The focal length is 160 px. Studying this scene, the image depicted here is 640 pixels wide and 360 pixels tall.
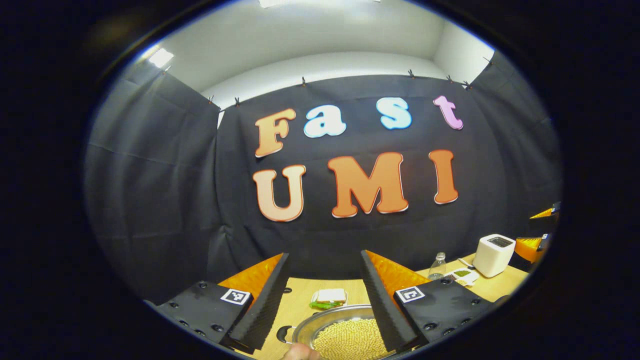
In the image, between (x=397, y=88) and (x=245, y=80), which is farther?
(x=245, y=80)

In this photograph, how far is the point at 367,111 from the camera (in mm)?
714

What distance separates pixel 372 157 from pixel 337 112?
1.076 feet

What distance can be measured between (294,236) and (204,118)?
1.100m

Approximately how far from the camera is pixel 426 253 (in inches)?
22.69

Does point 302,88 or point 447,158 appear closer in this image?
point 447,158

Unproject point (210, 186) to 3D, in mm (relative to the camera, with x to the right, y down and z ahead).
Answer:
(-661, 34, 809)

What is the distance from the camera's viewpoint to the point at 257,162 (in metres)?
0.843

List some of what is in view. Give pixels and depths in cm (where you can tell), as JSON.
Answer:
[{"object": "bean-filled pot", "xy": [344, 332]}, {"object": "white toaster", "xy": [492, 255]}, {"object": "counter", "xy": [300, 300], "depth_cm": 46.8}, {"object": "sandwich", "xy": [328, 296], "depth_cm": 45.6}]

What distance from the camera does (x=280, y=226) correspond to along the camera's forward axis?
76.6 cm

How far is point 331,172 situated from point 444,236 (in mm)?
678

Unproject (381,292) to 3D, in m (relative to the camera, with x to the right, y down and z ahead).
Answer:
(0.039, 0.080, 0.072)

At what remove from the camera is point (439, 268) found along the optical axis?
36.3cm

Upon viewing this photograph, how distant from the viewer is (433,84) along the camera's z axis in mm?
633

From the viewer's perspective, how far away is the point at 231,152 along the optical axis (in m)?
0.894

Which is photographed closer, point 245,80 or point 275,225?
point 275,225

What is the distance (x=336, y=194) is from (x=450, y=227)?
1.998 ft

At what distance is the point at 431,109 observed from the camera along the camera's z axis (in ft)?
2.010
